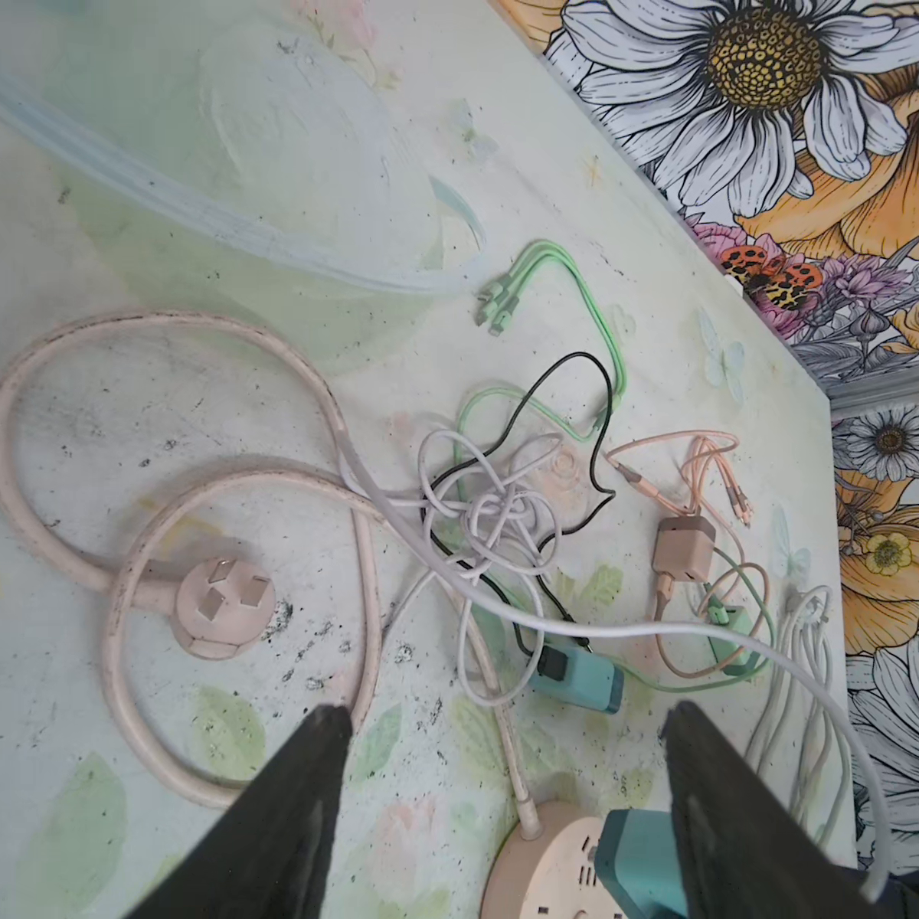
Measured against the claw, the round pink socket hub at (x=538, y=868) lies right.
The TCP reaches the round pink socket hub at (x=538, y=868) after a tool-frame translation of 1.9 cm to the right, 22.8 cm down and 9.1 cm forward.
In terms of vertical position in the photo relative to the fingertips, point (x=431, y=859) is further down.
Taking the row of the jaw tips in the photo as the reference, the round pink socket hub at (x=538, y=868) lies below it.
